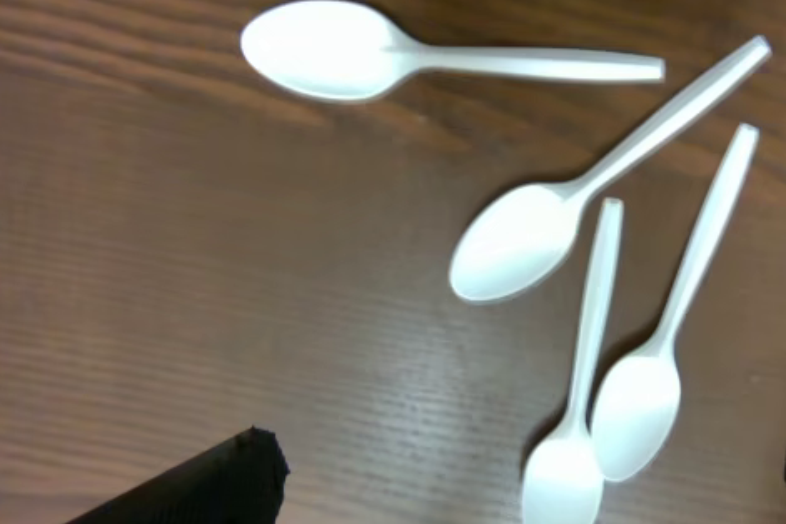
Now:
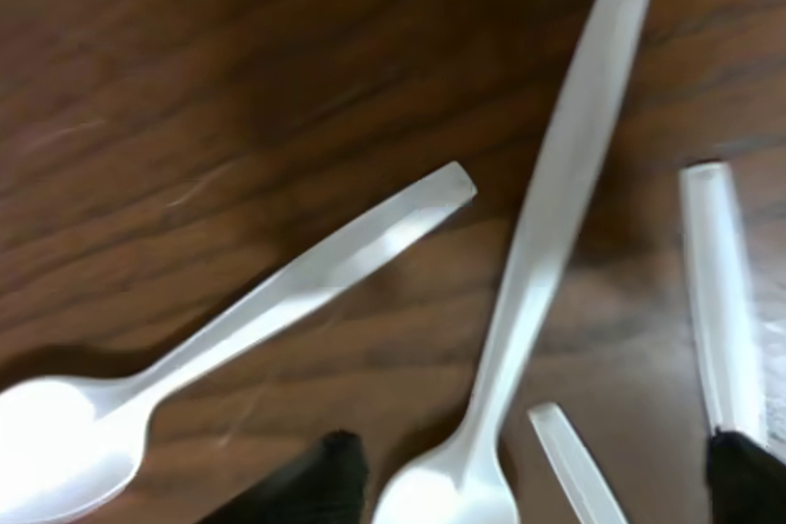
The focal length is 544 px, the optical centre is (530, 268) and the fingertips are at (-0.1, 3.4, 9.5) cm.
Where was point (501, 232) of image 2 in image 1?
[657, 102]
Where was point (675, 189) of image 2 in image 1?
[735, 130]
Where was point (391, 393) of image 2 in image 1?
[547, 145]
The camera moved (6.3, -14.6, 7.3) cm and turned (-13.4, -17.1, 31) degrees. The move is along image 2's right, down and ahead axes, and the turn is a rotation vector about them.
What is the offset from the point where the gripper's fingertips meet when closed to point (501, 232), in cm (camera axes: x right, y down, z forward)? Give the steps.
In image 1: (657, 102)
Lens distortion: small
With the camera's turn undone = (657, 102) rotated by (13.4, 17.1, -31) degrees = (693, -175)
Shift in y = -175 - 232 = -407 px
Pixels from centre = -175 - 268 = -443 px
Depth = (focal length × move down - pixels from centre × move ahead) / shift = (544 × (-14.6) - (-443) × 7.3) / (-407) = (-7942.4 - (-3233.9)) / (-407) = -4708.5 / (-407) = 11.6 cm
Right of the camera = (x - centre x) × depth / focal length = (501 - 530) × 11.6 / 544 = -0.6 cm
Down from the camera = (y - centre y) × depth / focal length = (232 - 268) × 11.6 / 544 = -0.8 cm
From the fingertips = (right, down, depth) - fingertips = (-0.6, -0.8, 11.6) - (-0.1, 3.4, 9.5) = (-0.5, -4.2, 2.1) cm
Between the fingers? no
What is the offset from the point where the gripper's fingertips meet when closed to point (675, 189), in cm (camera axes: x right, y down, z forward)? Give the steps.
In image 1: (735, 130)
Lens distortion: small
With the camera's turn undone = (735, 130) rotated by (13.4, 17.1, -31) degrees = (805, -216)
Shift in y = -216 - 189 = -405 px
Pixels from centre = -216 - 268 = -484 px
Depth = (focal length × move down - pixels from centre × move ahead) / shift = (544 × (-14.6) - (-484) × 7.3) / (-405) = (-7942.4 - (-3533.2)) / (-405) = -4409.2 / (-405) = 10.9 cm
Right of the camera = (x - centre x) × depth / focal length = (675 - 530) × 10.9 / 544 = 2.9 cm
Down from the camera = (y - centre y) × depth / focal length = (189 - 268) × 10.9 / 544 = -1.6 cm
From the fingertips = (right, down, depth) - fingertips = (2.9, -1.6, 10.9) - (-0.1, 3.4, 9.5) = (3.0, -5.0, 1.4) cm
Between the fingers? no
